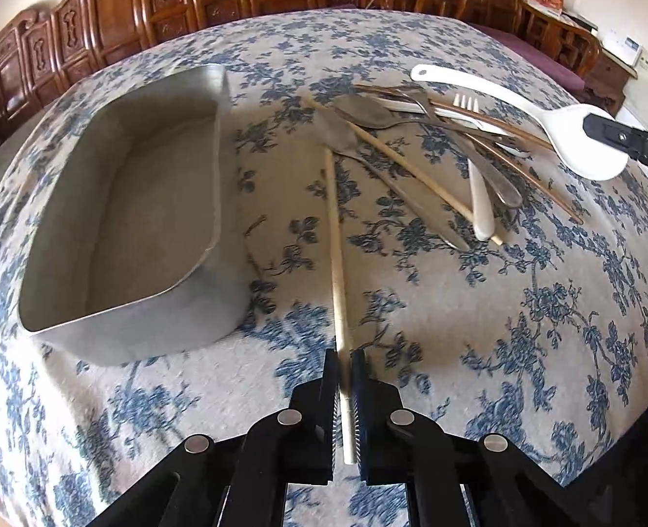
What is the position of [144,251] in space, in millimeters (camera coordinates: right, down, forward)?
(-113, -10, 164)

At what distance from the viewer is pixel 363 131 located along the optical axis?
8.17 inches

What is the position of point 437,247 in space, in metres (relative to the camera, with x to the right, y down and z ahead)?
(0.063, -0.010, 0.158)

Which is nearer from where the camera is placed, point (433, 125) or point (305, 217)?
point (305, 217)

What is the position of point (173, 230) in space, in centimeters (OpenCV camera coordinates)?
(-9.5, -2.2, 17.1)

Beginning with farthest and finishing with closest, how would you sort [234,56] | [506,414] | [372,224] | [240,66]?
1. [234,56]
2. [240,66]
3. [372,224]
4. [506,414]

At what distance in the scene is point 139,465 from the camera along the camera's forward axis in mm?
101

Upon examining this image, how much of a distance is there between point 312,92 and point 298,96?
14 millimetres

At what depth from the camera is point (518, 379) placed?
11.7 centimetres

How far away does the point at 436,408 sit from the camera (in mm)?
115

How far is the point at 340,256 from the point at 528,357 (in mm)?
114

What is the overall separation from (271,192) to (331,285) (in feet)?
0.243

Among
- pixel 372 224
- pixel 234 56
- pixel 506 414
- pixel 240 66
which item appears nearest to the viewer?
pixel 506 414

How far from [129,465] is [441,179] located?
0.251m

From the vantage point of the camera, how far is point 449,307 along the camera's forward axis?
14.0cm

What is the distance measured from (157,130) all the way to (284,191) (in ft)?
0.512

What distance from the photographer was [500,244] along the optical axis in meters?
0.156

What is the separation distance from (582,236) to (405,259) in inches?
5.96

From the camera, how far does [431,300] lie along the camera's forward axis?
5.58 inches

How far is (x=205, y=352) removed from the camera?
0.132 m

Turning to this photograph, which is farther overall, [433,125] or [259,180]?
[433,125]

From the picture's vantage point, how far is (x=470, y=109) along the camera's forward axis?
0.698 feet

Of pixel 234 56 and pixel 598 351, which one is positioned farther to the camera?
pixel 234 56
